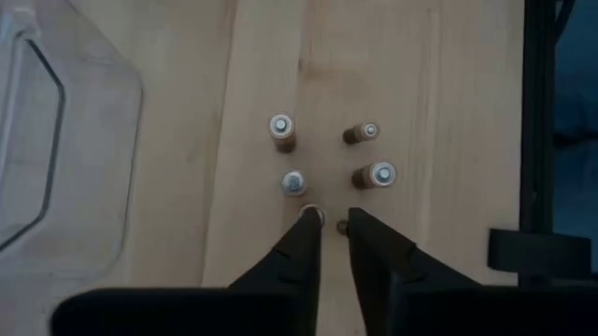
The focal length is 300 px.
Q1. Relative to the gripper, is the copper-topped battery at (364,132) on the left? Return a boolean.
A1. false

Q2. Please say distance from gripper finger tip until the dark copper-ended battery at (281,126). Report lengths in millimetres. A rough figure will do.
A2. The fingertips are 59mm from the dark copper-ended battery at (281,126).

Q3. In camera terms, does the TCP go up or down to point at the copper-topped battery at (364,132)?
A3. Shift up, then it points at the copper-topped battery at (364,132).

